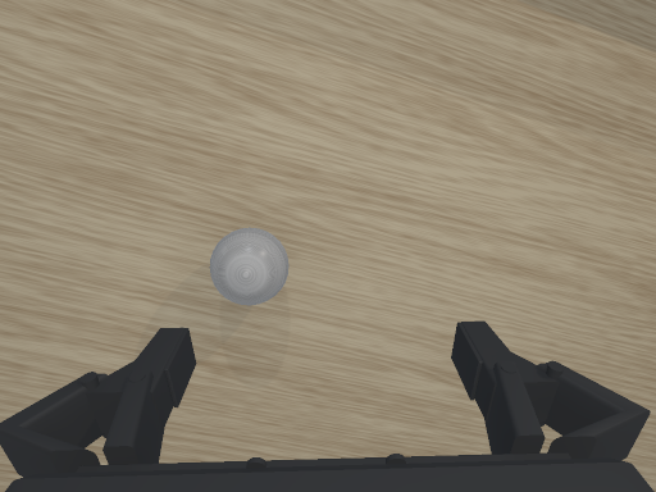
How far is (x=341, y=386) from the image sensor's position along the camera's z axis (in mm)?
227

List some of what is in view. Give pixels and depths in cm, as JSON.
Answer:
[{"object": "ball", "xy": [249, 267], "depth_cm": 17.0}]

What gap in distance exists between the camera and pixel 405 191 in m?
0.213

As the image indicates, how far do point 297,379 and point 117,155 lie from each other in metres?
0.162

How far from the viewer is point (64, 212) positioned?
0.639 feet

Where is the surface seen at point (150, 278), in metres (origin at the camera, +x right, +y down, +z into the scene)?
(-0.099, 0.018, 0.205)

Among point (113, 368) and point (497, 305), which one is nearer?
point (113, 368)

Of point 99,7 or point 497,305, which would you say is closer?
point 99,7

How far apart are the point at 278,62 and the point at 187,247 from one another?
112 millimetres

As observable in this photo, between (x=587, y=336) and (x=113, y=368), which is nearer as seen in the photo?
(x=113, y=368)

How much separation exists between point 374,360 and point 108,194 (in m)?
0.179

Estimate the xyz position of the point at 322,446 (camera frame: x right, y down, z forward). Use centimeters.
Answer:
(-0.4, 12.6, 23.1)

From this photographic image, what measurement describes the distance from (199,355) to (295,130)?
0.461ft

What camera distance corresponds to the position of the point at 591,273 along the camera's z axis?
0.234 metres

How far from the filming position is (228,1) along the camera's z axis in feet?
0.618

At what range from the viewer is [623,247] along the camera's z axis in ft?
0.767

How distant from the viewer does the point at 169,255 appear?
0.204m

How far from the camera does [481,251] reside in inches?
8.81
